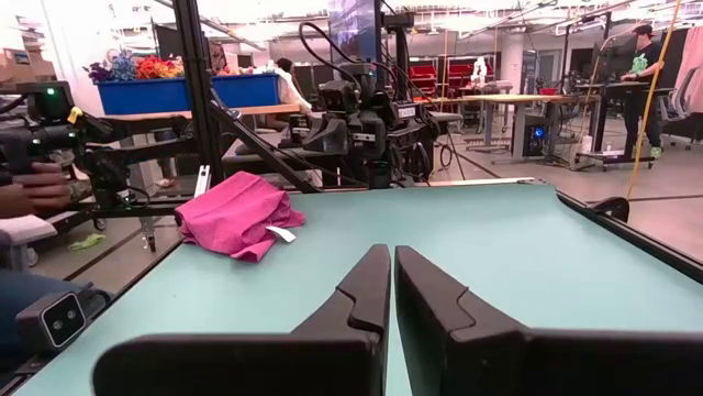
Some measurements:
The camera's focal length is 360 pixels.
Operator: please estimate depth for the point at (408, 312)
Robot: 81 mm
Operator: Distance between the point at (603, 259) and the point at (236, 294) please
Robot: 494 mm
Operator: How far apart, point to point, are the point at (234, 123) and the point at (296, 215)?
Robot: 302 mm
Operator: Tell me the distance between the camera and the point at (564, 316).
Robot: 375 mm
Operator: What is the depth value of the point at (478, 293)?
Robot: 423 mm
